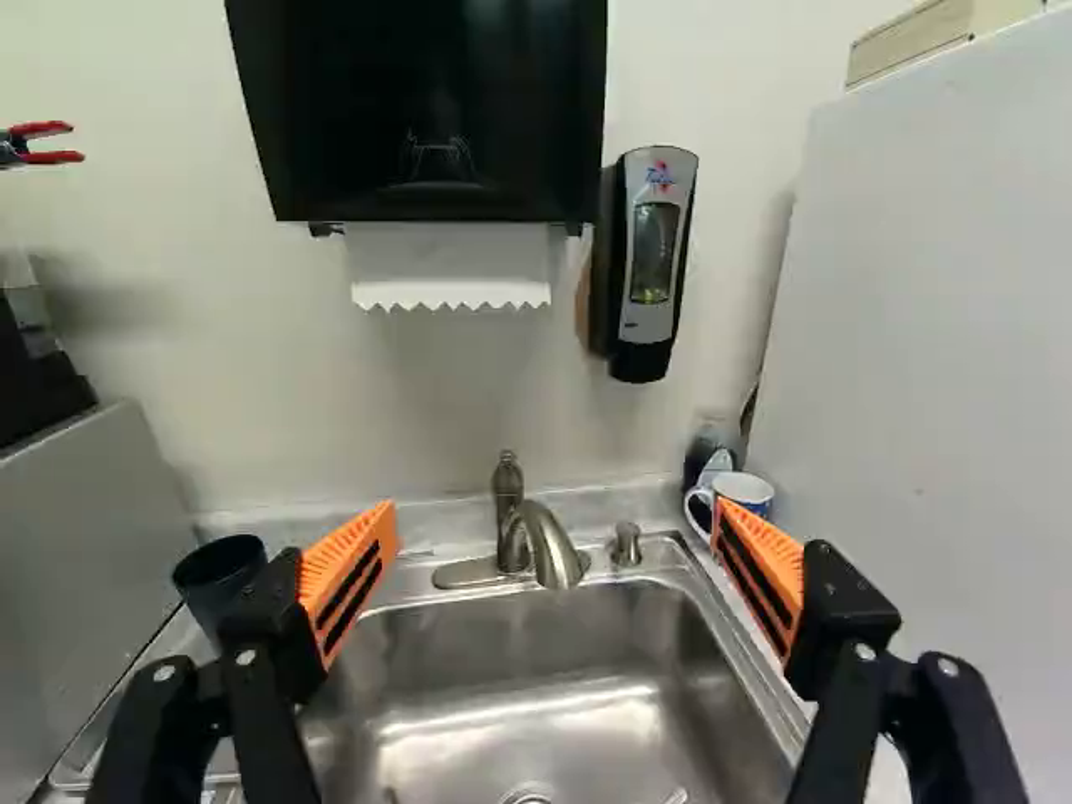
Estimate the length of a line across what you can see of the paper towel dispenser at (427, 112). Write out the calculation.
Real span ≈ 28.5 cm
Opposite edges: (248, 112), (602, 112)
Span in the image = 602 - 248 = 354 px
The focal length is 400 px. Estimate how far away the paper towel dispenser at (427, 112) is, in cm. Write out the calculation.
Distance from the camera = focal length × real span / span in the image = 400 × 28.5 / 354 = 32.2 cm
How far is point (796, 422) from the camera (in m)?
0.576
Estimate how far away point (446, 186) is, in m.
0.351
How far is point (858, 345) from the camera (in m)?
0.468
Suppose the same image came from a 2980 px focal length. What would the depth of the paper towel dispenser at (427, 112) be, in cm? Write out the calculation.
Distance from the camera = focal length × real span / span in the image = 2980 × 28.5 / 354 = 239.9 cm
